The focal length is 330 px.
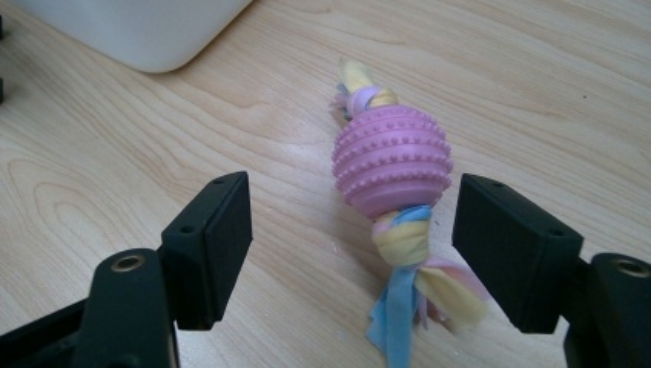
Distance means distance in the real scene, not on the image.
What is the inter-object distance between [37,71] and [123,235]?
0.520ft

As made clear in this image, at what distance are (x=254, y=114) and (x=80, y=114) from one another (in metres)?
0.120

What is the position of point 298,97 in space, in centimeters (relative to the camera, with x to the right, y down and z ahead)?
(-1.7, -5.8, 21.9)

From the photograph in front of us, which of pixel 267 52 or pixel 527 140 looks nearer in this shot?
pixel 527 140

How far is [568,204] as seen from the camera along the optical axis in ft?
0.592

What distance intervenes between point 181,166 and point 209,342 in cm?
10.2

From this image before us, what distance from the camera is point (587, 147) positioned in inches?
7.64

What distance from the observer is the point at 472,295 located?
14.4 centimetres

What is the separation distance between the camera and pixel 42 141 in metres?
0.216

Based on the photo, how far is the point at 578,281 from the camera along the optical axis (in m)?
0.069

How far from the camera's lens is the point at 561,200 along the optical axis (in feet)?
0.596

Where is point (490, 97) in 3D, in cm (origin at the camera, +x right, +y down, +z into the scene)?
(10.7, -5.6, 21.3)

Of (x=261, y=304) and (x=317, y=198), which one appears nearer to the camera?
(x=261, y=304)

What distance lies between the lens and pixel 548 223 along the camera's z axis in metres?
0.075

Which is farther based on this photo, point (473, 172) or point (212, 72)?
point (212, 72)

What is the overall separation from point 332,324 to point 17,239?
18.4 cm

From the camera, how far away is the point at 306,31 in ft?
0.805

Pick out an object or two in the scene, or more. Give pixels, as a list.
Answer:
- rope-threaded ball (392,161)
